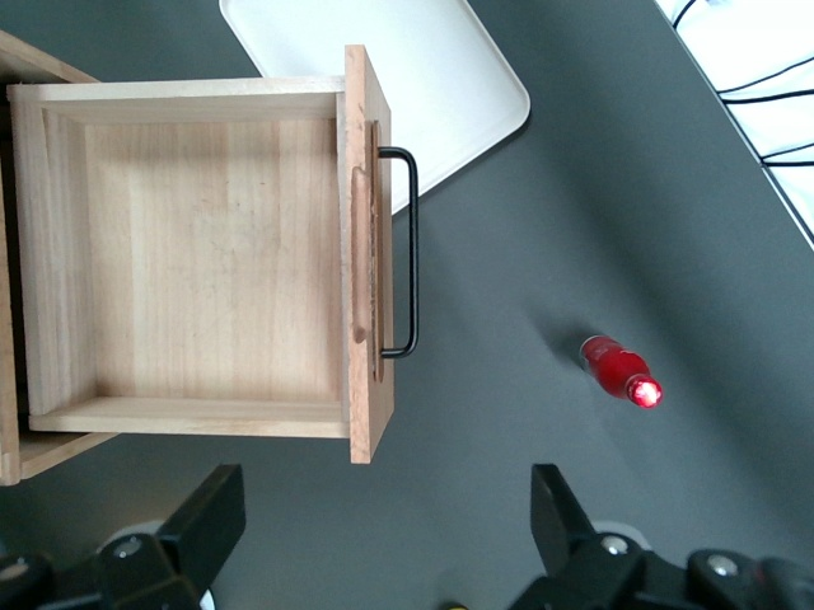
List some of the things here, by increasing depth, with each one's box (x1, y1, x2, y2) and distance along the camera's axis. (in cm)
1. wooden drawer box: [0, 30, 114, 484], 39.0 cm
2. wooden drawer box: [8, 46, 394, 463], 46.8 cm
3. red bottle: [580, 336, 663, 409], 48.9 cm
4. white tray: [220, 0, 530, 193], 63.0 cm

